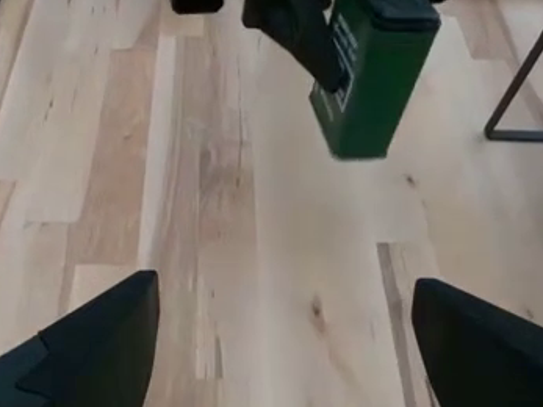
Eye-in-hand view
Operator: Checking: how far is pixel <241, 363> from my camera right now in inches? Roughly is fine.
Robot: approx. 13 in
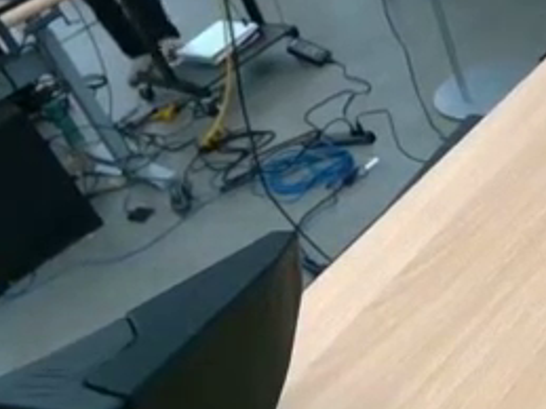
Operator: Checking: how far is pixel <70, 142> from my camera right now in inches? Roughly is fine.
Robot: approx. 112 in
